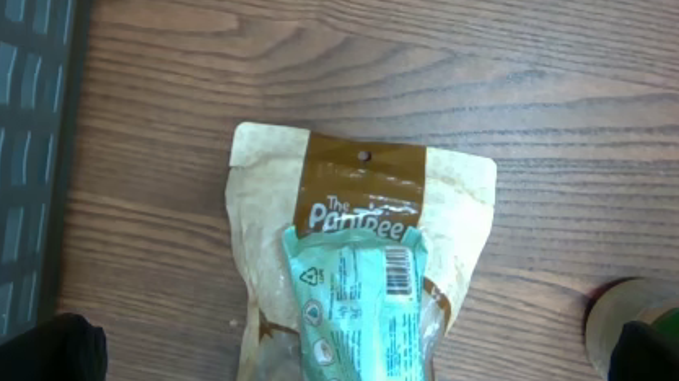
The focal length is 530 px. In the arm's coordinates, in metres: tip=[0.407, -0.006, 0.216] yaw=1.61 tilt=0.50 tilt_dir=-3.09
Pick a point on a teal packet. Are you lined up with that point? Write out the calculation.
Teal packet: pixel (355, 269)
Where the gripper would land: (352, 238)
Gap right in the image ≈ 0.002 m
Gap up in the image ≈ -0.015 m
Image right, in the arm's axes = (cos(yaw), sin(yaw)) = (cos(1.61), sin(1.61)) = (-0.039, 0.999)
Image up, in the arm's axes = (-sin(yaw), cos(yaw)) = (-0.999, -0.039)
Move = gap right · image right + gap up · image up = 0.002 · (-0.039, 0.999) + (-0.015) · (-0.999, -0.039) = (0.015, 0.003) m
New position = tip + move = (0.407, -0.006) + (0.015, 0.003) = (0.422, -0.003) m
Length of the move = √(0.015² + 0.003²) = 0.015 m
Lined up (within 0.02 m)? 0.015 < 0.02, so yes
